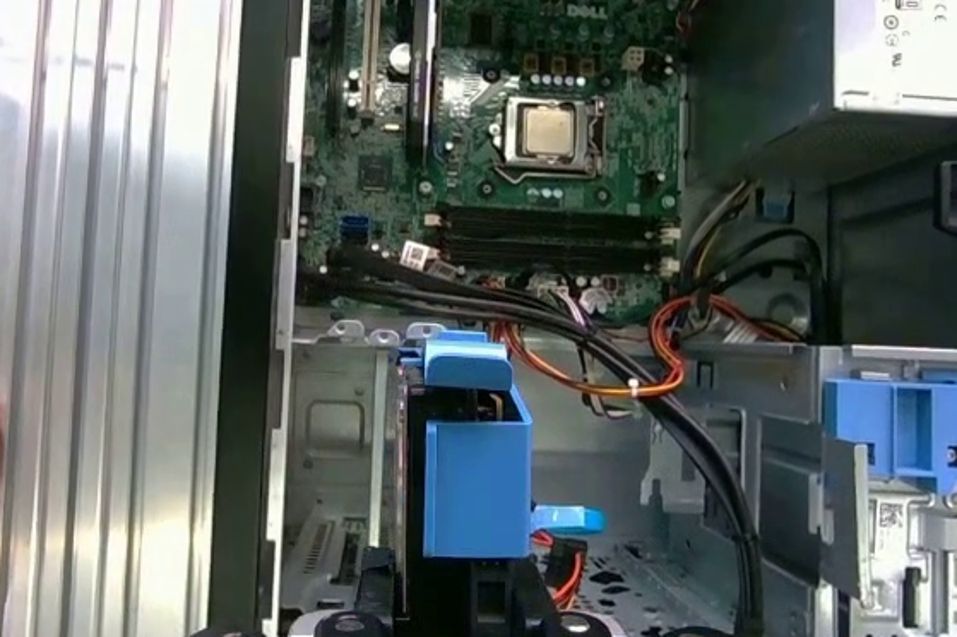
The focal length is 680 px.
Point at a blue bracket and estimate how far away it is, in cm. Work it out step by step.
Location: (906, 420)
Edges: (888, 478), (892, 382)
Apparent size = sqrt((892 - 888)^2 + (478 - 382)^2) = 96 px
Physical size: about 4.0 cm
Distance = focal length * physical size / apparent size = 680 * 4.0 / 96 = 28.3 cm
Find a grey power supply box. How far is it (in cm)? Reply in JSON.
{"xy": [826, 35], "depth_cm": 30.3}
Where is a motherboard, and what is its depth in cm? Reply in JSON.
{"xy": [495, 79], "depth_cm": 43.3}
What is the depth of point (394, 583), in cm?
13.4
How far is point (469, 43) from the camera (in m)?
0.434
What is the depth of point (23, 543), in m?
0.428
